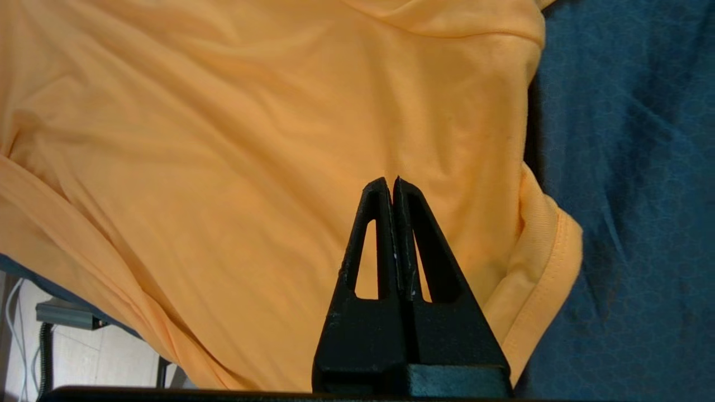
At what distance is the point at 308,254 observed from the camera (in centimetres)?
24.1

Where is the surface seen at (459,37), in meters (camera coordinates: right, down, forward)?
(0.055, -0.090, 0.194)

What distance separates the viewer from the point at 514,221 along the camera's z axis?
180 millimetres

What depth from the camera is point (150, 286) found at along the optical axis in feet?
0.924

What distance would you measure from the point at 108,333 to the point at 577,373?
1.305 meters

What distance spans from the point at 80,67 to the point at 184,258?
0.601 ft

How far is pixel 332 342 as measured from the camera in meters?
0.078

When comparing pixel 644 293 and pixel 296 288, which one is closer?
pixel 644 293

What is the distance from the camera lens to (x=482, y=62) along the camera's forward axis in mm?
188

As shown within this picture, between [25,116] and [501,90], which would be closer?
[501,90]

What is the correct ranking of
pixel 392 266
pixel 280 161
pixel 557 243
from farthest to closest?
pixel 280 161 → pixel 557 243 → pixel 392 266

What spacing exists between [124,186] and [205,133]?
8.3 centimetres

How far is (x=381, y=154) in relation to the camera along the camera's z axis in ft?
0.718

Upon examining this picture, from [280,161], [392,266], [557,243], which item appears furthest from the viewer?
[280,161]

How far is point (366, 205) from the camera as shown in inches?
4.39

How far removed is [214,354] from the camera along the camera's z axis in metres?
0.274

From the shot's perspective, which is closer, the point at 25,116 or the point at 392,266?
the point at 392,266

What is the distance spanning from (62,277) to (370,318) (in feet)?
1.134

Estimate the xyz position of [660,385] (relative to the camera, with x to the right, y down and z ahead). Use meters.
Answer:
(0.147, 0.088, 0.174)

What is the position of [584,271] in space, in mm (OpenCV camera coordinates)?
(117, 35, 185)

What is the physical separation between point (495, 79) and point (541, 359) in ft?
0.489

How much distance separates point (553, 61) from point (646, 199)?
84 millimetres

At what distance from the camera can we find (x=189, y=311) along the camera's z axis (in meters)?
0.271
